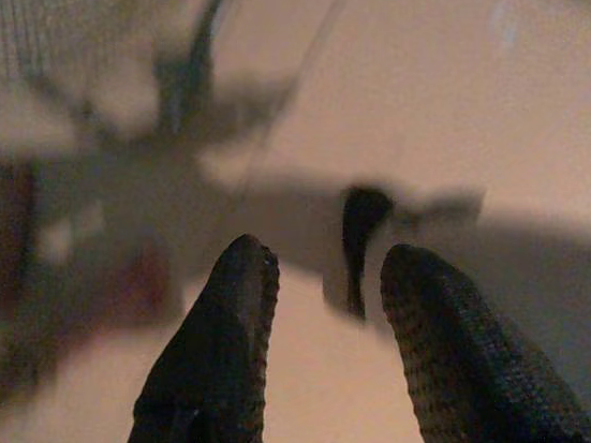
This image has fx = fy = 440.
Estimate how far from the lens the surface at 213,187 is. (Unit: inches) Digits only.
24.0
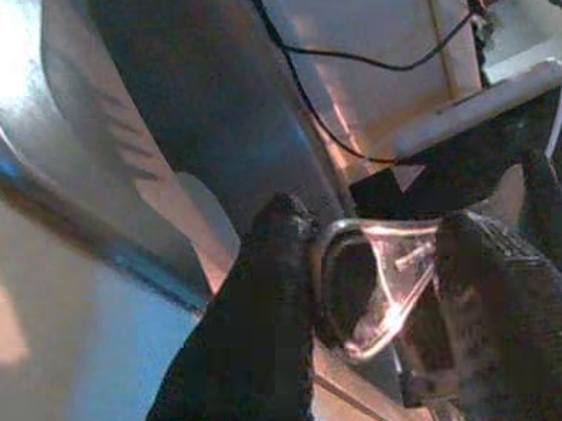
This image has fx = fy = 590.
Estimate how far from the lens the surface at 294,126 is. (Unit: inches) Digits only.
24.4
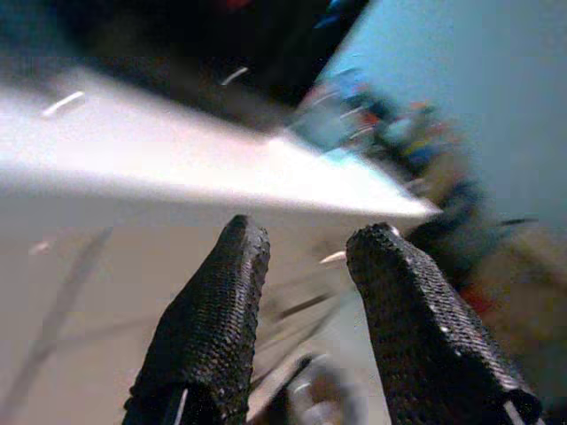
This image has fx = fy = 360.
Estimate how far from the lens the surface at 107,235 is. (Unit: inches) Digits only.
9.9
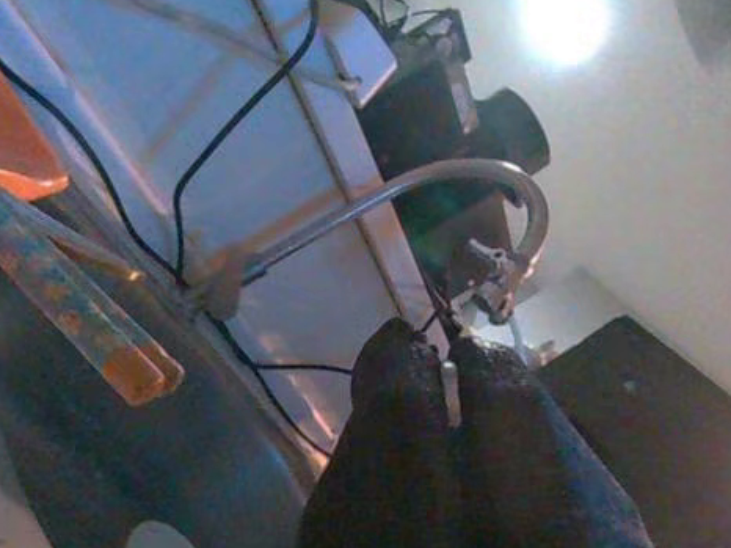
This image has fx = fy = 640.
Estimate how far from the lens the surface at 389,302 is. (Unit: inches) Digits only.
30.8
